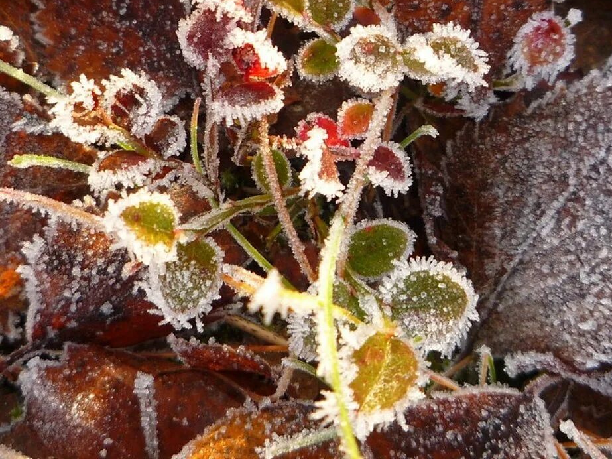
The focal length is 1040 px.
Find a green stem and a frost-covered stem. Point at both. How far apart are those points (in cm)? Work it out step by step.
Green stem: pixel (47, 163), depth ~ 17.7 cm
Frost-covered stem: pixel (281, 203), depth ~ 17.6 cm
Gap in the image plane ~ 4.0 cm
Depth gap = 17.7 - 17.6 = 0.1 cm
Distance = sqrt(gap in the image plane**2 + depth gap**2) = sqrt(4.0**2 + 0.1**2) = 4.0 cm
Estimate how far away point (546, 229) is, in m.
0.188
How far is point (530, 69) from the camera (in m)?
0.188
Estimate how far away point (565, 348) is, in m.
0.187
